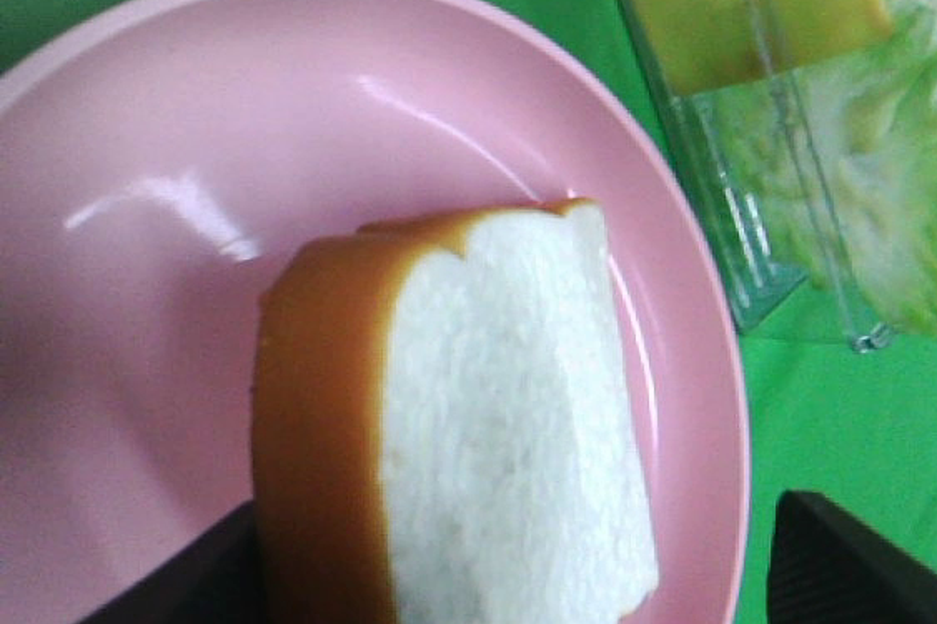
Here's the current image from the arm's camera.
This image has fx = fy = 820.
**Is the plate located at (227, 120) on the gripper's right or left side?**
left

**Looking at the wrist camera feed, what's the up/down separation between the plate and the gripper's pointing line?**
5.5 centimeters up

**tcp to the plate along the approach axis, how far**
6.4 centimeters

